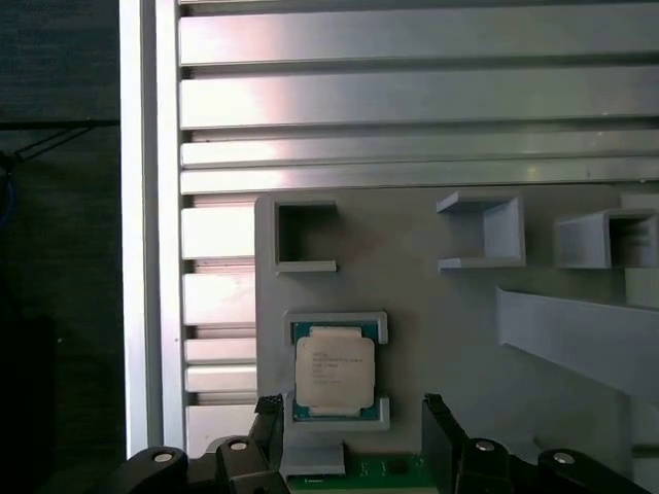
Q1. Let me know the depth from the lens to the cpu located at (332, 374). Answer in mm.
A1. Approximately 223 millimetres.

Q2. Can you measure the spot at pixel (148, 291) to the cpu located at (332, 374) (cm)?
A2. Approximately 12.2 centimetres.

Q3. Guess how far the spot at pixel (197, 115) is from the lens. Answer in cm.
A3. Approximately 25.1 centimetres.

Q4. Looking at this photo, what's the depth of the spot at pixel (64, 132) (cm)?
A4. Approximately 98.2 centimetres.

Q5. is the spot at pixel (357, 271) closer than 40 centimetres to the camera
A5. Yes.

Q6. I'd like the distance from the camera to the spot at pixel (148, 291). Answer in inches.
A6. Approximately 9.8 inches.

